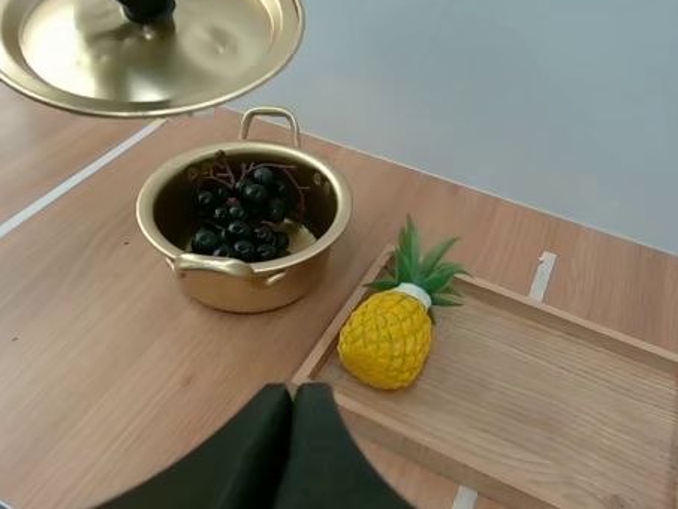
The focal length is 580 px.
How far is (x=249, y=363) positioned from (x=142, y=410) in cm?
7.9

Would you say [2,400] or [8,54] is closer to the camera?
[8,54]

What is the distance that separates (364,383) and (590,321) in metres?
0.18

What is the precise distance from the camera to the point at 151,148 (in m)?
0.63

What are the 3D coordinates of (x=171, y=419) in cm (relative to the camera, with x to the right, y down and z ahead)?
(-11.3, 11.2, 39.6)

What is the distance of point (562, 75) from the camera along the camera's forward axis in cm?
48.7

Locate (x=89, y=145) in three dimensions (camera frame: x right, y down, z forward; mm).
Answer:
(-266, -116, 626)

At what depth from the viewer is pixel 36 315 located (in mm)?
458

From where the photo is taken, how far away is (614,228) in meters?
0.55

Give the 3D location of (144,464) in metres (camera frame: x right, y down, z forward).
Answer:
(-0.123, 0.134, 0.372)

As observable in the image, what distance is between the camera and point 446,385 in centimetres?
41.3

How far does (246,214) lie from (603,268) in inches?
12.78

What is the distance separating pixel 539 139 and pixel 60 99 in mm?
409

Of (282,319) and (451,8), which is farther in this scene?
(451,8)

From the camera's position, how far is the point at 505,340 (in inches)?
17.51

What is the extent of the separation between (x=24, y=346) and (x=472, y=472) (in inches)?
13.05

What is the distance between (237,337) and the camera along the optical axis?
45.0cm

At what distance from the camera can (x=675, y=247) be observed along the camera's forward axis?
53.5cm

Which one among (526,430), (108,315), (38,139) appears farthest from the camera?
(38,139)

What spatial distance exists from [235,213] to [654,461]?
35.7cm

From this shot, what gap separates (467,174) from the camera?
595 millimetres

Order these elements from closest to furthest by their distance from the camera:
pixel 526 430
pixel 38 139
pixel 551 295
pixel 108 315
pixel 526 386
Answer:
pixel 526 430
pixel 526 386
pixel 108 315
pixel 551 295
pixel 38 139

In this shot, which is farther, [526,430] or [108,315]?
[108,315]
